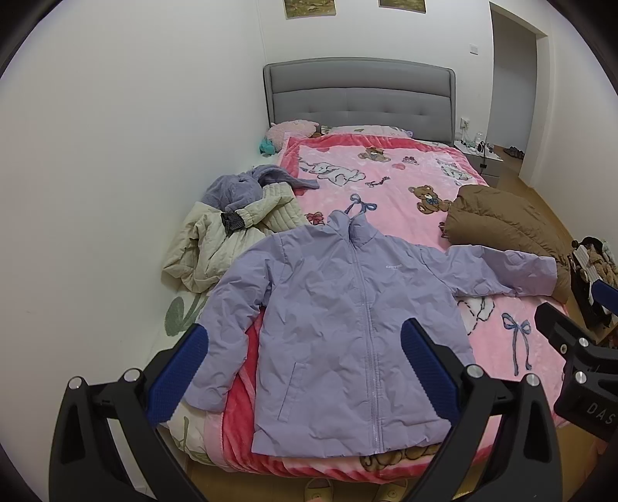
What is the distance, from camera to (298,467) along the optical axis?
0.37 m

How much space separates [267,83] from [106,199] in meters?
1.65

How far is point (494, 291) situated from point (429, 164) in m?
0.91

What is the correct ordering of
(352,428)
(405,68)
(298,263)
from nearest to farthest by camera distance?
(352,428), (298,263), (405,68)

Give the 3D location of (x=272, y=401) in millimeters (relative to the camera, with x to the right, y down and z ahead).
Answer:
(-70, 281, 428)

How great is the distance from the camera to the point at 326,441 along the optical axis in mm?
363

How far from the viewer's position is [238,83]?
106.1 cm

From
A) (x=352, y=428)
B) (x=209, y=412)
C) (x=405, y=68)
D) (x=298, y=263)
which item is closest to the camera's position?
(x=352, y=428)

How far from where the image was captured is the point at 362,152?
4.258 ft

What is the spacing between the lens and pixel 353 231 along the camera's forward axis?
72.2 centimetres

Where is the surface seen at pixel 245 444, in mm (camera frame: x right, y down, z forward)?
(-136, 398, 406)

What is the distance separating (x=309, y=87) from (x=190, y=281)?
1.64 m

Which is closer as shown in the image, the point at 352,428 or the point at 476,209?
the point at 352,428

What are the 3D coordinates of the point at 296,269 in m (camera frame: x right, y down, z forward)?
(-0.029, 0.018, 0.647)

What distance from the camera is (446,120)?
143.6 centimetres

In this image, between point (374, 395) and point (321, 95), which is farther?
point (321, 95)

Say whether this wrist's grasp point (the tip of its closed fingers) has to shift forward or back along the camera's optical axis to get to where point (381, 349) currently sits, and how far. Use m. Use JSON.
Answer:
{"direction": "forward", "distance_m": 0.350}

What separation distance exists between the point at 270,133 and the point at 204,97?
2.641ft

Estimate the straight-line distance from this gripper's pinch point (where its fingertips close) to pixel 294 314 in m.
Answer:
0.45

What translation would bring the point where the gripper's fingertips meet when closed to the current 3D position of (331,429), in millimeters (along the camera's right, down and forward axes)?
(47, 283, 246)

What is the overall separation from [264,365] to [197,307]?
344 mm

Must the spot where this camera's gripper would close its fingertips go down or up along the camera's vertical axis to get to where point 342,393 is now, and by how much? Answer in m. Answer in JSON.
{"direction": "down", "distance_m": 0.228}

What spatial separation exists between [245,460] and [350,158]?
4.596 ft

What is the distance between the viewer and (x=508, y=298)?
0.55 metres

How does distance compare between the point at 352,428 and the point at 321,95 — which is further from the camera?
the point at 321,95

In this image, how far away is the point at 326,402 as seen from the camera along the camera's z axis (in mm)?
421

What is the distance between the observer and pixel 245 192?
0.82m
